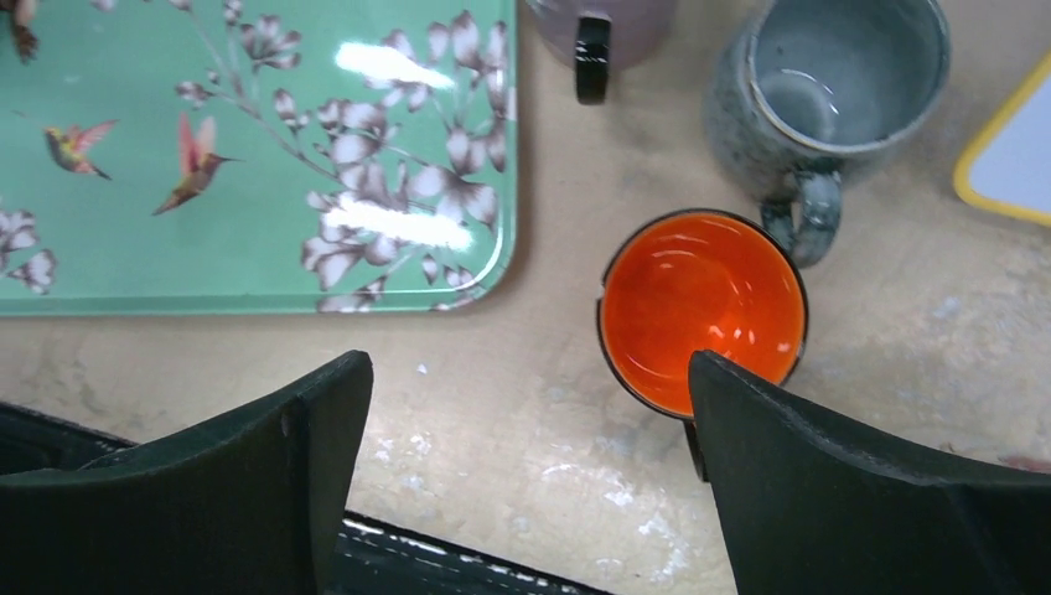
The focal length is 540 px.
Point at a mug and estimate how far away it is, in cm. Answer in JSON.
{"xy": [826, 87], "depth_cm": 28.7}
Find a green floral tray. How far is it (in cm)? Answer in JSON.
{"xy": [257, 166], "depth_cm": 33.5}
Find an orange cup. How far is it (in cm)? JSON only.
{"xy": [702, 282], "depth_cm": 30.1}
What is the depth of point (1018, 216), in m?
0.268
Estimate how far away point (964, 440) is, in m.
0.291
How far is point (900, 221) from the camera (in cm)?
29.5
